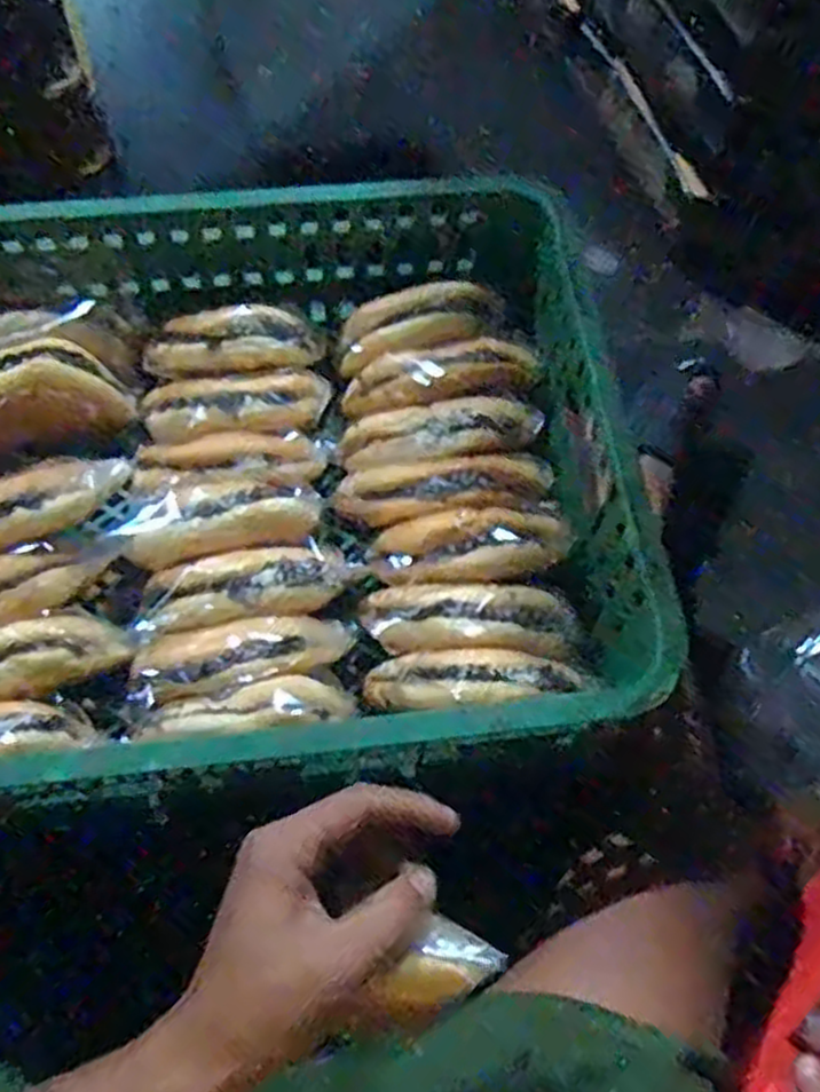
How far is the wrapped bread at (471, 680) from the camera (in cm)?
56.3
